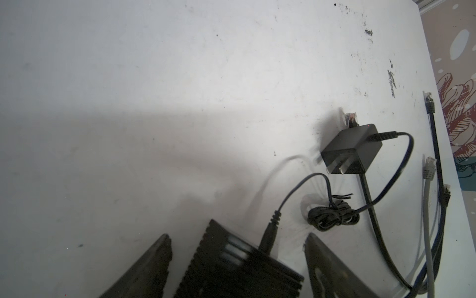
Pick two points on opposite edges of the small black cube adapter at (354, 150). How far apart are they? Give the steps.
Actual span ≈ 6.0 cm
Opposite edges: (322, 158), (381, 144)
Apparent span = √((381 - 322)² + (158 - 144)²) = 61 px
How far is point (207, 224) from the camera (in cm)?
11.1
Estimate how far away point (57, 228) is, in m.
0.078
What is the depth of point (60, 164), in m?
0.081
